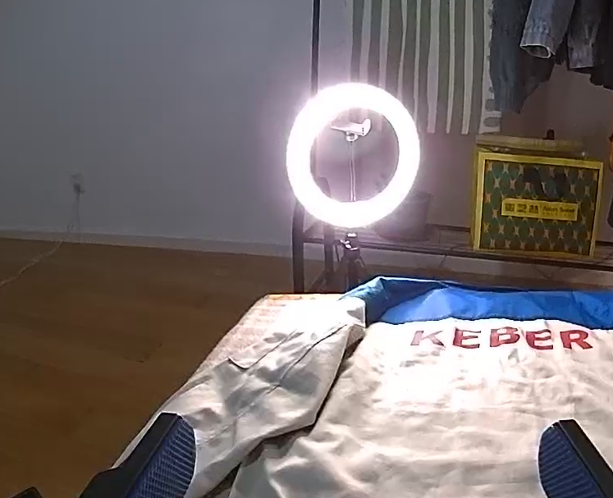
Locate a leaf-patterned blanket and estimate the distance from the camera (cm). I don't see any leaf-patterned blanket in this image.
How far apart are the yellow box located at 537,203 and point 0,93 in real space, point to point? Reply in plain English. The straight-line distance between the yellow box located at 537,203 and point 0,93 is 217.7 cm.
What's the as-the-crow-flies distance from point 561,59 to the beige jacket located at 426,474? Reply in plain English. distance from point 561,59 to the beige jacket located at 426,474 is roughly 101.2 cm
